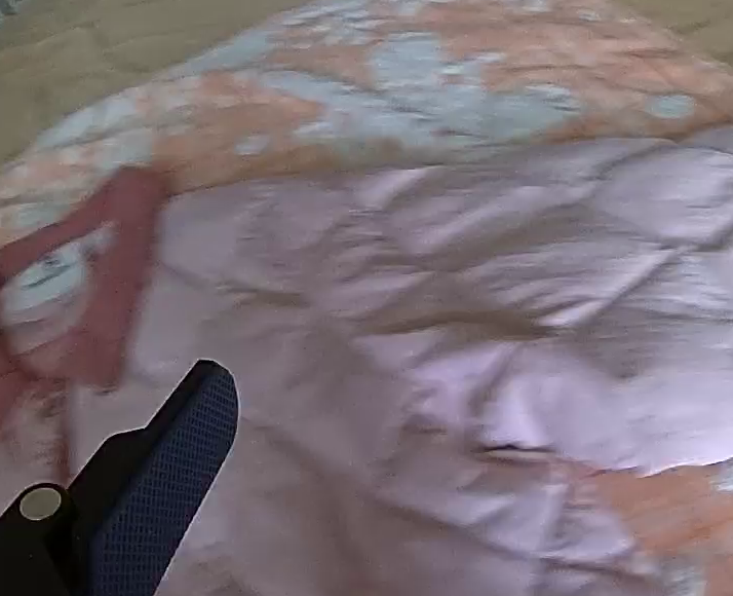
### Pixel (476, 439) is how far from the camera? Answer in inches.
9.3 inches.

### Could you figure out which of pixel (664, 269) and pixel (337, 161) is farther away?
Pixel (337, 161).

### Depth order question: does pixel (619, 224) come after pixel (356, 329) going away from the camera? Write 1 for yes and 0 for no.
0

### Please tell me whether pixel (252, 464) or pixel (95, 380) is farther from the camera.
Pixel (95, 380).

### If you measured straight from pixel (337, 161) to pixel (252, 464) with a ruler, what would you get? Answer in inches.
8.7 inches.

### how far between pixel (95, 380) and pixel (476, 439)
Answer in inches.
9.4 inches.

